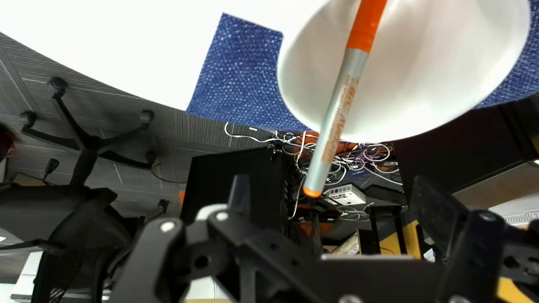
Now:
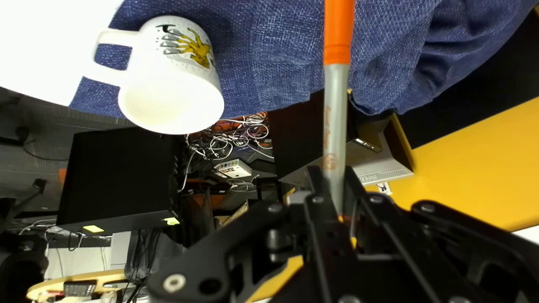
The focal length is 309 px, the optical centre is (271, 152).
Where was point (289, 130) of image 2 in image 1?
[423, 150]
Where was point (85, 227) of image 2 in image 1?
hidden
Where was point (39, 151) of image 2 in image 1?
[163, 174]
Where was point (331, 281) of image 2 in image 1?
on the gripper
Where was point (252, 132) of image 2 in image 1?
[369, 154]
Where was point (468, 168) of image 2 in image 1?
out of view
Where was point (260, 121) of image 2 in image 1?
[379, 142]
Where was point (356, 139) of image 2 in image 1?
[535, 161]
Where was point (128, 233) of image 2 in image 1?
hidden
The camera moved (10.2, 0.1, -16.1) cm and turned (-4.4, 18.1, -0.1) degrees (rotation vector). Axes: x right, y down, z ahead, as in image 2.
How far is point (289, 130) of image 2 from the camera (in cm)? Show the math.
In image 1: (423, 150)
Lens distortion: small
Without the rotation = (423, 150) rotated by (4.4, -18.1, 0.1) degrees = (315, 127)
Parallax in x = 315 − 289 = 26 px
Pixels from centre = 315 − 271 = 44 px
Depth = (focal length × move right − pixels from centre × move ahead) ÷ parallax = (309 × 10.2 − 44 × (-16.1)) ÷ 26 = (3151.8 − (-708.4)) ÷ 26 = 3860.2 ÷ 26 = 148.5 cm
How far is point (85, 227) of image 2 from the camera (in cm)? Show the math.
In image 1: hidden, so can't triangulate
Depth by eye ≈ 152.2 cm
